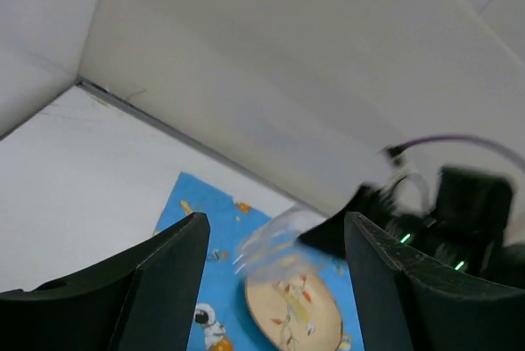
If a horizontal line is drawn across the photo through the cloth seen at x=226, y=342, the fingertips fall above it.
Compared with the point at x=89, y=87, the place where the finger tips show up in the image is lower.
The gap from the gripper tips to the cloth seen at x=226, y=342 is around 16.1 inches.
